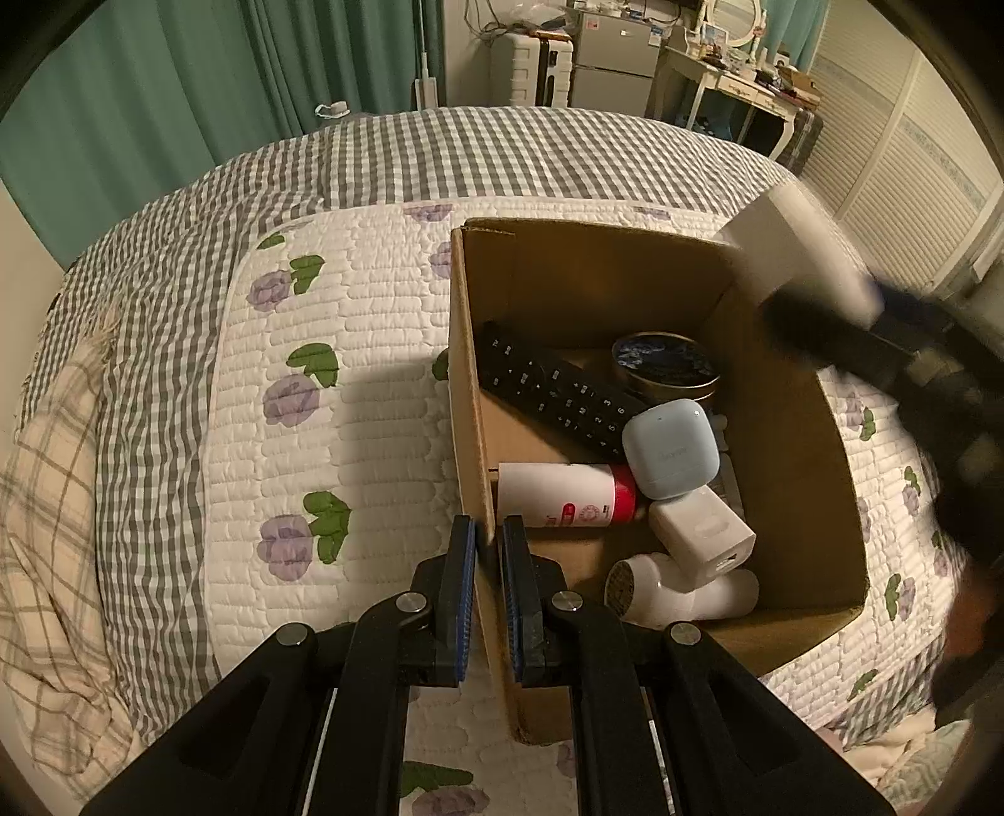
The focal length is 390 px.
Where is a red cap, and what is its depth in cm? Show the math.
Location: (624, 494)
Edges: (622, 464), (623, 522)
Apparent size = sqrt((623 - 622)^2 + (522 - 464)^2) = 58 px
Actual size: about 3.1 cm
Depth = focal length * actual size / apparent size = 390 * 3.1 / 58 = 20.8 cm
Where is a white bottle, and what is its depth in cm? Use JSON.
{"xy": [678, 594], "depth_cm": 16.7}
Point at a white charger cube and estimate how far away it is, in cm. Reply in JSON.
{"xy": [700, 537], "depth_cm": 16.5}
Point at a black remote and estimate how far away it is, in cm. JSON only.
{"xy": [553, 386], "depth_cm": 22.3}
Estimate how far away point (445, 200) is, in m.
0.318
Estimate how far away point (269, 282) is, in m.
0.274
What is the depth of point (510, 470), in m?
0.199
